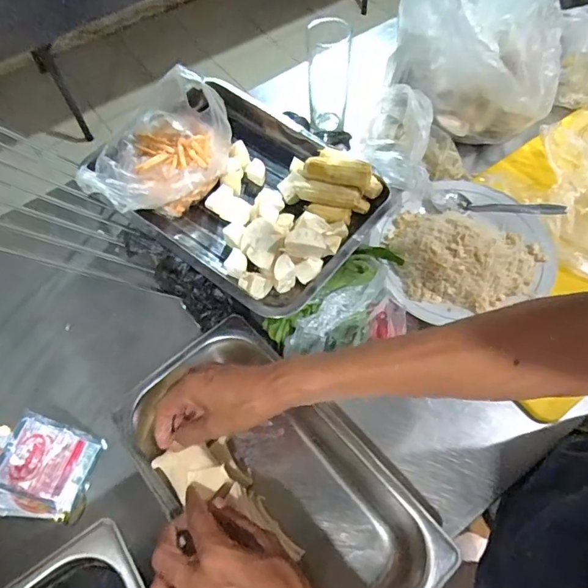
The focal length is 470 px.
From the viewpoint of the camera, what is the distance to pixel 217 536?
14.24 inches

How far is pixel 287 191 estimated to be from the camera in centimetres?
60.3

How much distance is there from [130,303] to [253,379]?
269 mm

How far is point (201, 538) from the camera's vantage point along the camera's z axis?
14.23 inches

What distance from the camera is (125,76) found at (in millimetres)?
2030

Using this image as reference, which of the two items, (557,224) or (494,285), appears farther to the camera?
(557,224)

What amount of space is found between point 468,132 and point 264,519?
0.591 metres

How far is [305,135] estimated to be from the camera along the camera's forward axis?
0.633m

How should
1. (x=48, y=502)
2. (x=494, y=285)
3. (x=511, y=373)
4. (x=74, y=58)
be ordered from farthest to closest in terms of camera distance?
(x=74, y=58), (x=494, y=285), (x=48, y=502), (x=511, y=373)

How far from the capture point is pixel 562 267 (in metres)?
0.575

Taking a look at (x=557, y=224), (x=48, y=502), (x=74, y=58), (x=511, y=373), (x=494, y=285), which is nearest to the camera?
(x=511, y=373)

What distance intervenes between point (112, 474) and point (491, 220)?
0.555 meters

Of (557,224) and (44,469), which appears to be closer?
(44,469)

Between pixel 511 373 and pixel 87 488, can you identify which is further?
pixel 87 488

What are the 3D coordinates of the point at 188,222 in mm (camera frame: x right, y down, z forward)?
(-135, -91, 599)

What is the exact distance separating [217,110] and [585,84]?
56.6 cm

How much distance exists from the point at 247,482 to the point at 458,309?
30.9 cm

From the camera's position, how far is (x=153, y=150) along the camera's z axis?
0.599m

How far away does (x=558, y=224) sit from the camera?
2.011ft

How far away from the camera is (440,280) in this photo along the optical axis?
0.554 m

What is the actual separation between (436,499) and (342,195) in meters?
0.353

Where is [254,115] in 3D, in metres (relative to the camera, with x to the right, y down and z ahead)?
(-0.055, -0.250, 0.659)

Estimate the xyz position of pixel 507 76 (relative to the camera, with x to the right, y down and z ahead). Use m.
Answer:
(0.264, -0.270, 0.582)
